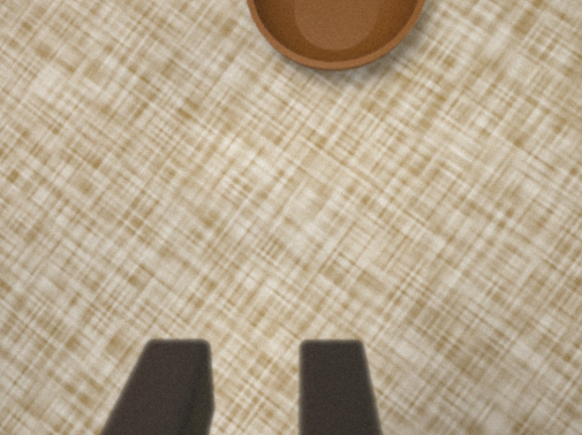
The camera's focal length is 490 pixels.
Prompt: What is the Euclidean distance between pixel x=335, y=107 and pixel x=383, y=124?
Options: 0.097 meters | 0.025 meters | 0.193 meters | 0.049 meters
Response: 0.025 meters

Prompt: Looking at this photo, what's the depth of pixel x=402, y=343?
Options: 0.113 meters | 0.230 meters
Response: 0.230 meters

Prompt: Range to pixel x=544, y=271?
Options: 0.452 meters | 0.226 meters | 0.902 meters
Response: 0.226 meters

